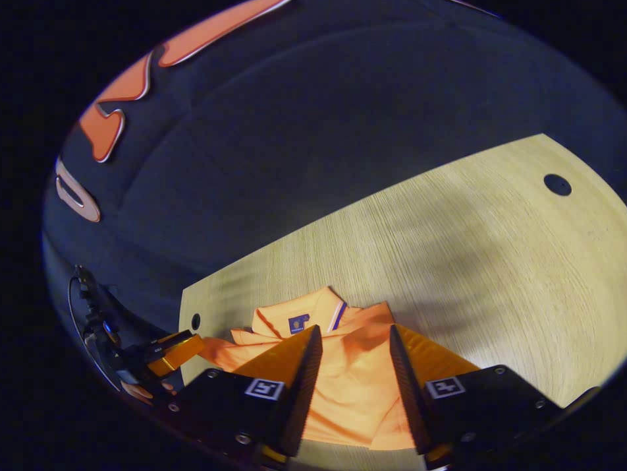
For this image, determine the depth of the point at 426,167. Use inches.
10.5 in

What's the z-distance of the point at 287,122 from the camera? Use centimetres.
19.4 cm

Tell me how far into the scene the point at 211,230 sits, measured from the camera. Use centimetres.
33.7 cm

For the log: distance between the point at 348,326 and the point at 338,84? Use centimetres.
29.1 cm

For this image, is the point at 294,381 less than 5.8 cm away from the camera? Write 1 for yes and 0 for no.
0

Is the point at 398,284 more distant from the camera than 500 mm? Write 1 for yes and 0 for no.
0

